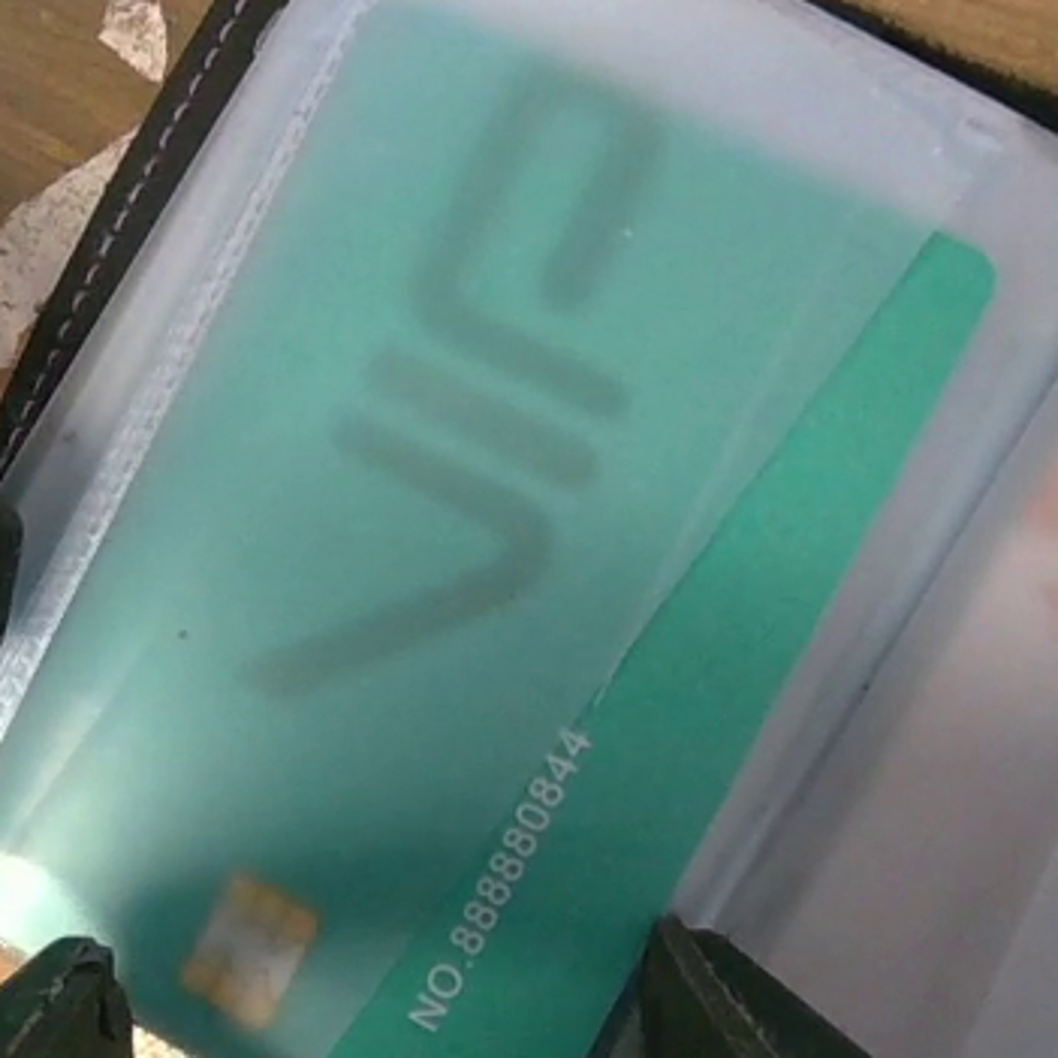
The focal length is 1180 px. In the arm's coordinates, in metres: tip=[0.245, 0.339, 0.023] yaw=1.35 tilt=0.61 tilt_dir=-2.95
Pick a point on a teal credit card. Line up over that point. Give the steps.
Teal credit card: at (562, 390)
Going straight down, the gripper lands at: (387, 1003)
Offset right in the image ≈ 0.016 m
Offset up in the image ≈ 0.049 m
Image right, in the arm's axes = (cos(yaw), sin(yaw)) = (cos(1.35), sin(1.35)) = (0.219, 0.976)
Image up, in the arm's axes = (-sin(yaw), cos(yaw)) = (-0.976, 0.219)
Move = offset right × image right + offset up × image up = 0.016 × (0.219, 0.976) + 0.049 × (-0.976, 0.219) = (-0.044, 0.026) m
New position = tip + move = (0.245, 0.339) + (-0.044, 0.026) = (0.201, 0.365) m
Distance to move = √((-0.044)² + 0.026²) = 0.051 m
Lined up already (within 0.02 m)? 0.051 ≥ 0.02, so no
